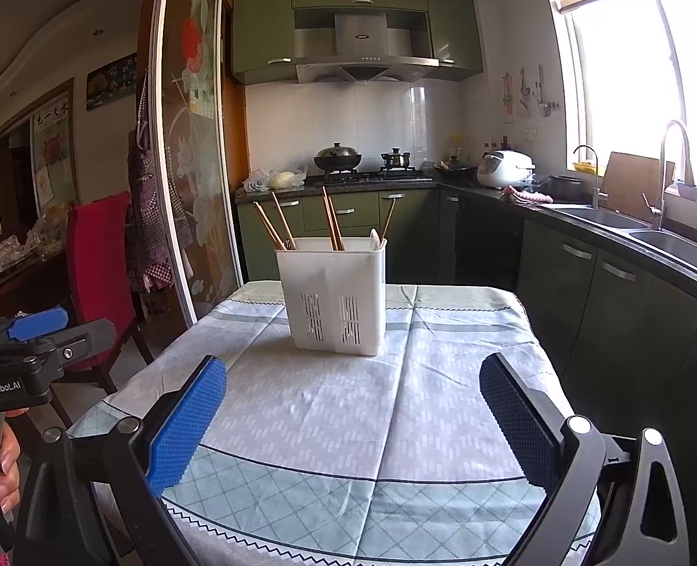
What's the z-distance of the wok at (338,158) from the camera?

1.89 m

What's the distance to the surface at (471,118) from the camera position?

2.07 m

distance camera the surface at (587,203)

1.13 m

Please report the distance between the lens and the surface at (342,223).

1.90 m

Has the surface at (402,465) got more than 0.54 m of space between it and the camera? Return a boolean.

False

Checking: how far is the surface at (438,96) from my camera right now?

2.13 m

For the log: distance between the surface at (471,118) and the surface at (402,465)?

2.50 m

